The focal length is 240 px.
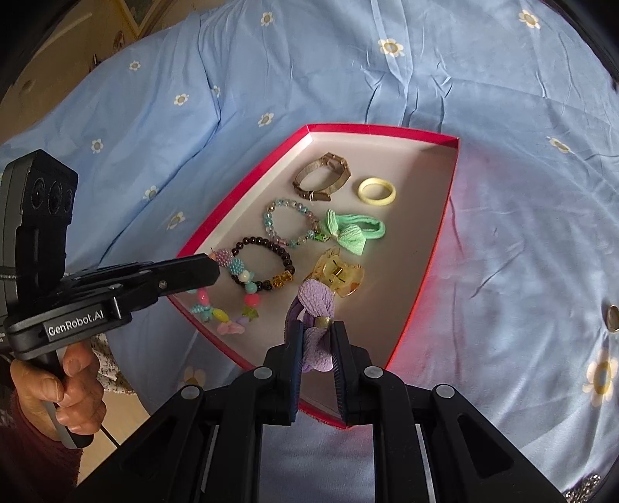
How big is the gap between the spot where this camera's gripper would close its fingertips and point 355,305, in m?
0.04

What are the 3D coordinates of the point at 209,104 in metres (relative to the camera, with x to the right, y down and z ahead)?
(-0.318, -0.491, 0.551)

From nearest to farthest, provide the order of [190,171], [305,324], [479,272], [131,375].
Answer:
[305,324] → [479,272] → [131,375] → [190,171]

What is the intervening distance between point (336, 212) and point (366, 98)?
0.963 ft

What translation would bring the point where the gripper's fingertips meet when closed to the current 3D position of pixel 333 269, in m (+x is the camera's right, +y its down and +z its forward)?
(0.011, -0.034, 0.025)

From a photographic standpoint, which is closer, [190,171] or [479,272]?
[479,272]

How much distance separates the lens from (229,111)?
563 mm

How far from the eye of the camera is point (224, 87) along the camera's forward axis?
528mm

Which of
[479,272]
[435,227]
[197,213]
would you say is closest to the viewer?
[479,272]

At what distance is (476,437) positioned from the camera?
0.04 meters

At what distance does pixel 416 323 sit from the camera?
0.455 ft

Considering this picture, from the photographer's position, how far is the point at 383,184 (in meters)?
0.22

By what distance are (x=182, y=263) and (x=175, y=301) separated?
7.5 centimetres

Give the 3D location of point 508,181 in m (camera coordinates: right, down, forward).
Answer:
(0.204, -0.089, 0.176)

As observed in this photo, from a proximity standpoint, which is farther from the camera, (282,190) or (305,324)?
(282,190)

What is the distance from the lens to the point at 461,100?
0.26 m

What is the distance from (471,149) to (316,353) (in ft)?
0.91

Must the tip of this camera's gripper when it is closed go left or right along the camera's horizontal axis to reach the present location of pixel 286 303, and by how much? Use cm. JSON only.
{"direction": "left", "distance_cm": 2.2}

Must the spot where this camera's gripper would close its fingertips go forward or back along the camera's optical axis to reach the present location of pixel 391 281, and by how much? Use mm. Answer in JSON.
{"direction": "forward", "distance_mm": 31}

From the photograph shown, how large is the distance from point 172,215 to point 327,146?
1.029 ft

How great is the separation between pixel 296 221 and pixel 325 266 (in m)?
0.09

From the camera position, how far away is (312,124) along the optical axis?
292 mm

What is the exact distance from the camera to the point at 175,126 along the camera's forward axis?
519 mm

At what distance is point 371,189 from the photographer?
22.1 cm

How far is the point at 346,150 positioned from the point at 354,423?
28.7cm

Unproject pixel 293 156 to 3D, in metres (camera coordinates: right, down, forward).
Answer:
(-0.028, -0.147, 0.298)

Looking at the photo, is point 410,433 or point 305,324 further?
point 305,324
